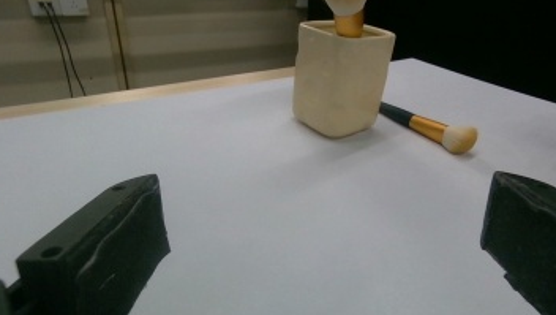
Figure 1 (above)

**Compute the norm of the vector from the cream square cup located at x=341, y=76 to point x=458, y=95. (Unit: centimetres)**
29.6

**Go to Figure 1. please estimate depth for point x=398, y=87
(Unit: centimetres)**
54.6

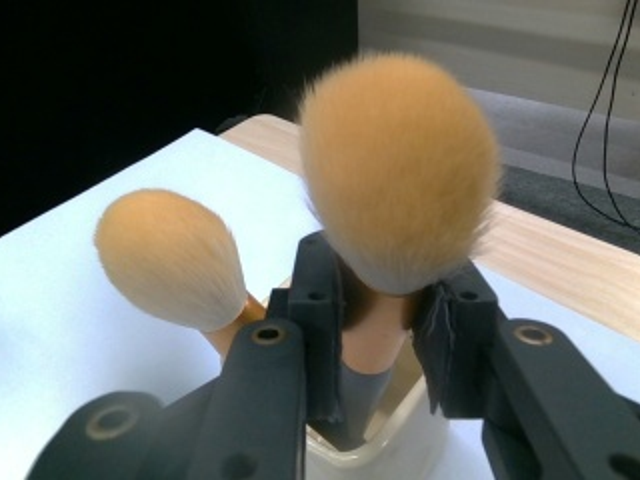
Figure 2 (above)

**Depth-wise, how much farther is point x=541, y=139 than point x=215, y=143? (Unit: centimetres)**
83.9

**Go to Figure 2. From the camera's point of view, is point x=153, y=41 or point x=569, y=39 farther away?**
point x=569, y=39

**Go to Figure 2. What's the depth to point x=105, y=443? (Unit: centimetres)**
5.3

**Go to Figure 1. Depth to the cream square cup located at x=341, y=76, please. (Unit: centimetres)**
33.5

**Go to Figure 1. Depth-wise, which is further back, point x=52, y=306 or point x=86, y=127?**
point x=86, y=127

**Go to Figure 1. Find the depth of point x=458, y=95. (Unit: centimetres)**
53.0

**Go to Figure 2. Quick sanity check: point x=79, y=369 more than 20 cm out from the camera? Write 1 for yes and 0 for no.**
1

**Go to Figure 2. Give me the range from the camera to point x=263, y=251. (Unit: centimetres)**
38.1

